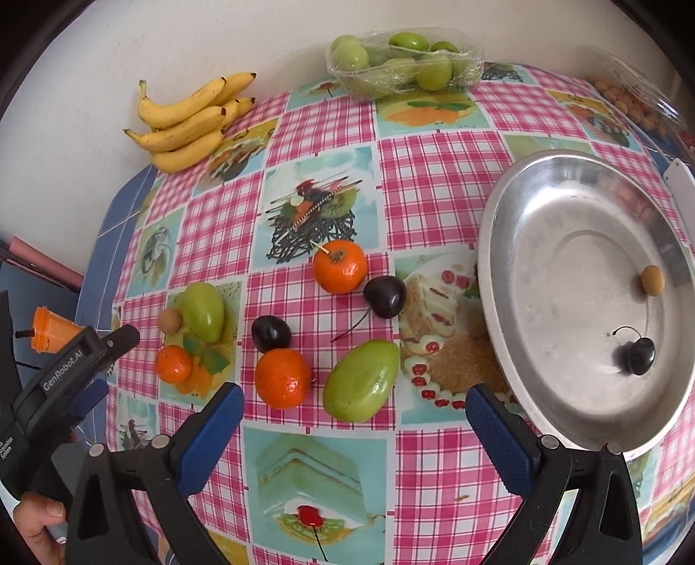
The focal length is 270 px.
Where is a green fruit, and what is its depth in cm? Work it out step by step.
Location: (358, 387)
Edge pixels: (346, 421), (375, 339)
Apparent size = √((375 - 346)² + (421 - 339)²) = 87 px
Actual size ≈ 5.0 cm
Depth = focal length × actual size / apparent size = 270 × 5.0 / 87 = 15.5 cm
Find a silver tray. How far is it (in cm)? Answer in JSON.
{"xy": [570, 234], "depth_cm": 15.4}
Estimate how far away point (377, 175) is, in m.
0.21
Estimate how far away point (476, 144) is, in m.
0.20
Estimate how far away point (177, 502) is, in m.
0.04
